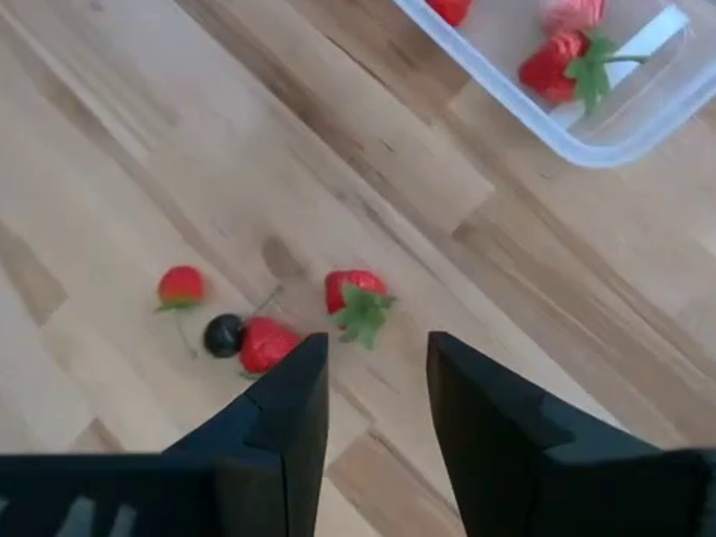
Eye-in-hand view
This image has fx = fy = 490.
Q: if the gripper stays where it is, does the dark cherry have to go left to line up with it? Answer yes or no.
A: no
Q: Determine whether the gripper lies to the right or left of the red strawberry seen at 270,342 in image coordinates.
A: right
